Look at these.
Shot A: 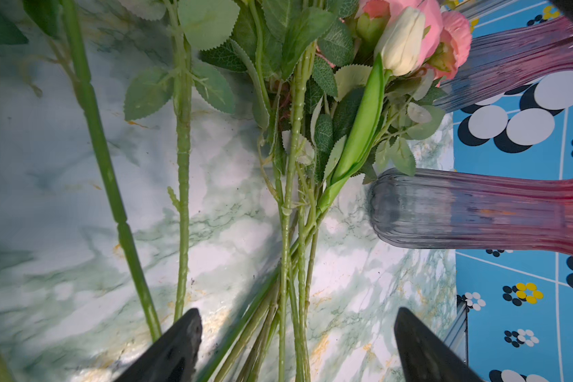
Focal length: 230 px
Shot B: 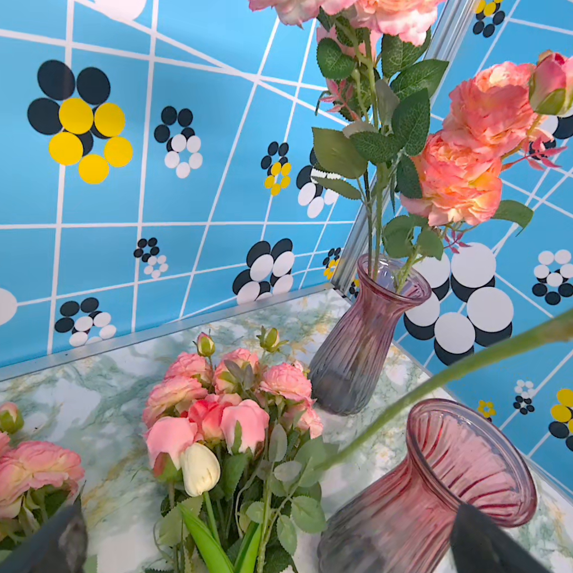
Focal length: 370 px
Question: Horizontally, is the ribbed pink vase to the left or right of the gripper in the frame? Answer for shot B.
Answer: right

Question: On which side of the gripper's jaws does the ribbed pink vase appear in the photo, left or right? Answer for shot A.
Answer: right

